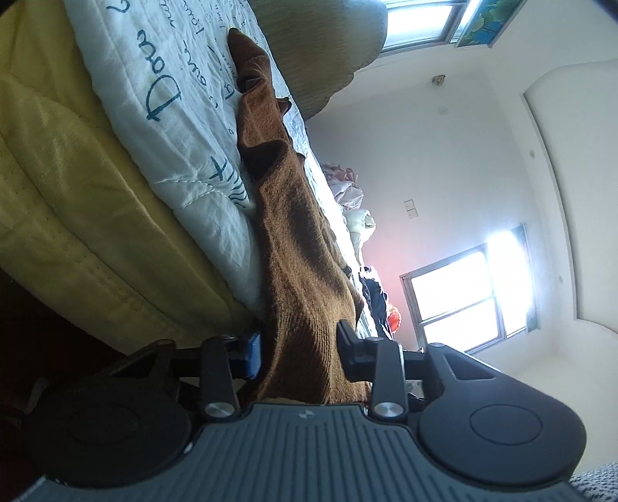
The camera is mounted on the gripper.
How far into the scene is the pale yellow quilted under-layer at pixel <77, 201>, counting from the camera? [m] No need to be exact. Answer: 0.07
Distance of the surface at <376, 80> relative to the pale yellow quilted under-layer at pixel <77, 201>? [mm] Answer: 2698
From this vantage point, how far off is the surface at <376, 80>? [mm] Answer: 2149
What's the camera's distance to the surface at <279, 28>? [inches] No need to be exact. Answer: 44
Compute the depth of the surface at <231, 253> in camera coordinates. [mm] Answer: 129
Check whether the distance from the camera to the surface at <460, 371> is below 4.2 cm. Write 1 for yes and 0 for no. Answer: 0
